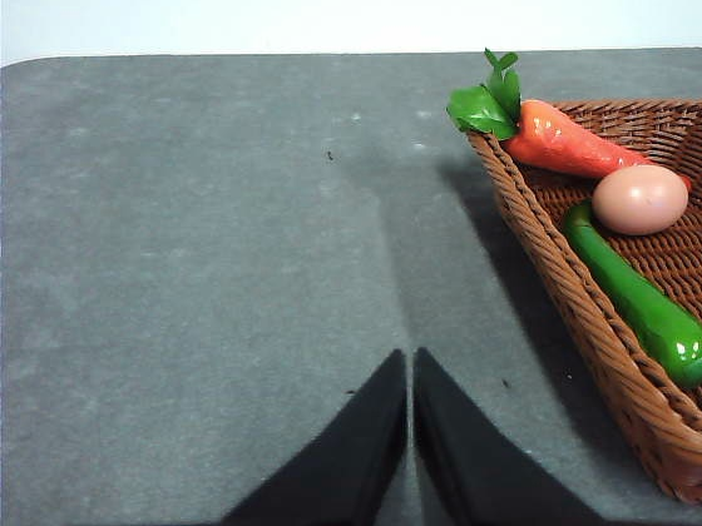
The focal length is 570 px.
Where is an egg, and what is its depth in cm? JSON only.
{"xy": [639, 201], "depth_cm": 34.4}
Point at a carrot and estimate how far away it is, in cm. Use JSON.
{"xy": [535, 133], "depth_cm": 37.2}
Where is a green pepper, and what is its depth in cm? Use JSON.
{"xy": [670, 332], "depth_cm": 24.8}
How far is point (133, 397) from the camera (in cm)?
26.2
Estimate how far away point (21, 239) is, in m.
0.365
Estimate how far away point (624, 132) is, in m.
0.428
